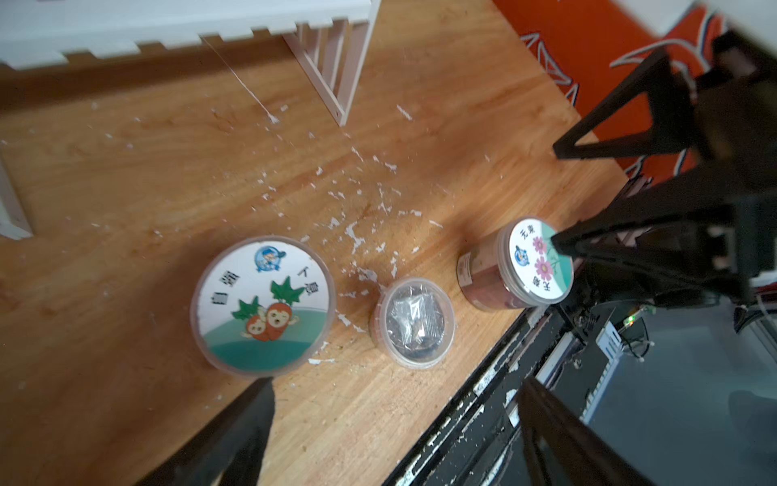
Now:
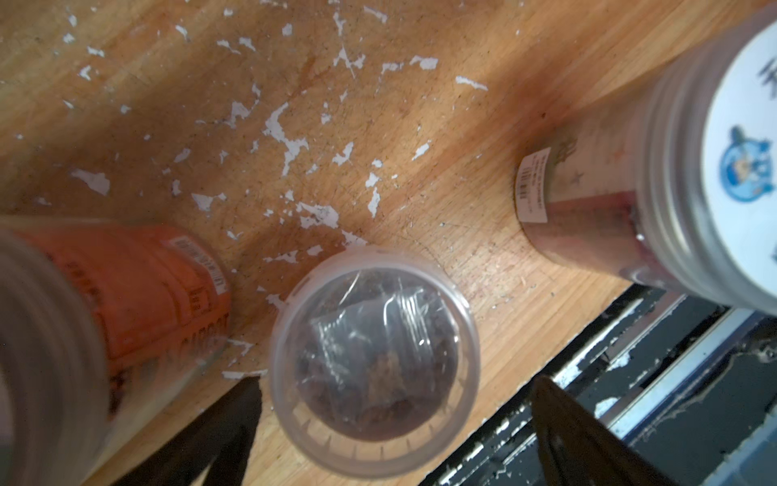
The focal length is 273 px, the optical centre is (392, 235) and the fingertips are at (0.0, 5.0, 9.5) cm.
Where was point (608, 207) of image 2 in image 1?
[491, 271]
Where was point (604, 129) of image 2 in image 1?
[487, 246]
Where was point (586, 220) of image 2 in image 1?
[486, 278]
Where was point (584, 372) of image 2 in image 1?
[498, 373]
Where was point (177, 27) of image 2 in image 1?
[311, 184]
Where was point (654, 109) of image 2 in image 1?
[498, 239]
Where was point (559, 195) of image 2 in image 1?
[475, 270]
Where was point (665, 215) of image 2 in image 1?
[505, 270]
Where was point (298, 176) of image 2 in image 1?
[359, 255]
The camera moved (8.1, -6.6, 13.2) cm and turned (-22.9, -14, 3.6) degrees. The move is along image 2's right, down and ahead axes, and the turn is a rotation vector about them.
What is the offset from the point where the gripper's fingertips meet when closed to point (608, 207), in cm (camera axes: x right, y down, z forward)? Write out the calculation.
Same point in image 1: (491, 271)
Lens distortion: small, but non-square pixels can throw off triangulation
Depth by eye: about 9.8 cm
Right of the camera = (x - centre x) * depth / focal length = (608 - 392) * 9.8 / 273 = 7.8 cm
Down from the camera = (y - centre y) * depth / focal length = (207 - 235) * 9.8 / 273 = -1.0 cm
From the fingertips = (right, down, depth) - fingertips = (7.8, -1.0, 9.8) - (0.0, 5.0, 9.5) = (7.8, -6.0, 0.3) cm
Between the fingers? no
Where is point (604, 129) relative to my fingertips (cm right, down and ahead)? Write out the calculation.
Same point in image 1: (487, 246)
Lens distortion: small, but non-square pixels can throw off triangulation
Depth by eye: about 10.2 cm
Right of the camera: about 7.9 cm
Down from the camera: about -3.7 cm
From the fingertips = (right, down, depth) - fingertips = (7.9, -3.7, 10.2) - (0.0, 5.0, 9.5) = (7.9, -8.7, 0.7) cm
Between the fingers? no
